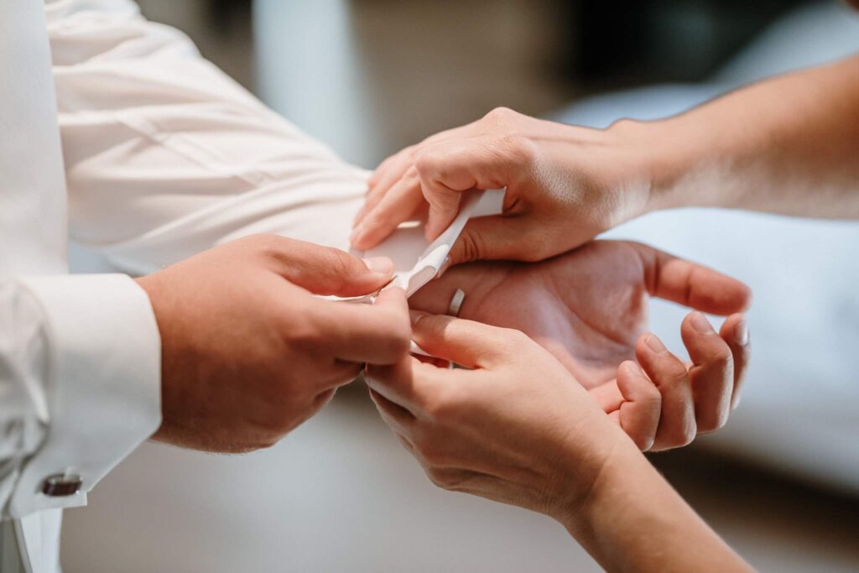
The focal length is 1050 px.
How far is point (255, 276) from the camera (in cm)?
50.8
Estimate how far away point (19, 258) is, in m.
0.548
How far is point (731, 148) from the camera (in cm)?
72.1
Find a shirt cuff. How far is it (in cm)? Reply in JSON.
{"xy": [93, 382], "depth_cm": 48.7}
